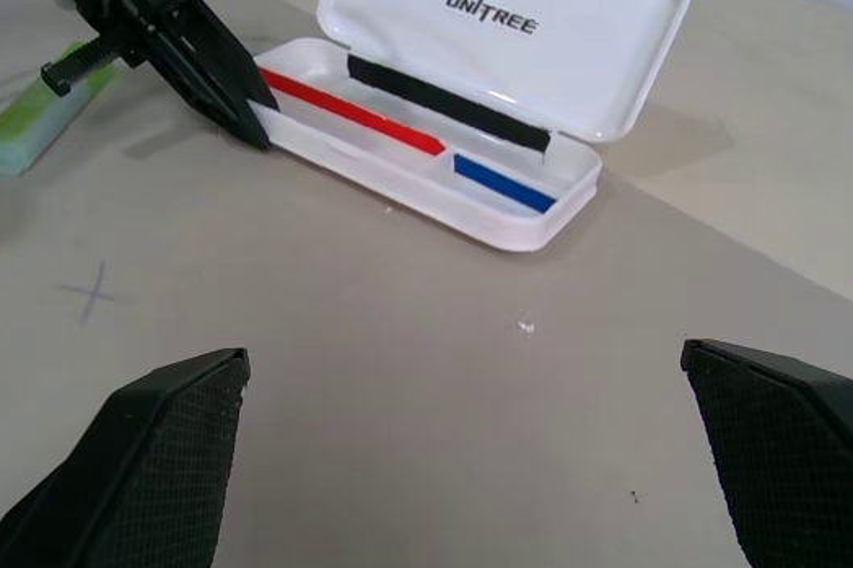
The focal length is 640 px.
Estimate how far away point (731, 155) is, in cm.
34.3
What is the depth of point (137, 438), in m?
0.067
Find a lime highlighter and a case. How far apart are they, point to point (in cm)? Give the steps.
Lime highlighter: at (38, 117), depth ≈ 30.2 cm
Case: at (536, 23), depth ≈ 29.9 cm
Offset across the image ≈ 24.1 cm
Depth offset = 30.2 − 29.9 = 0.3 cm
Straight-line distance = √(offset across the image² + depth offset²) = √(24.1² + 0.3²) = 24.1 cm
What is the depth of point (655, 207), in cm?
30.0
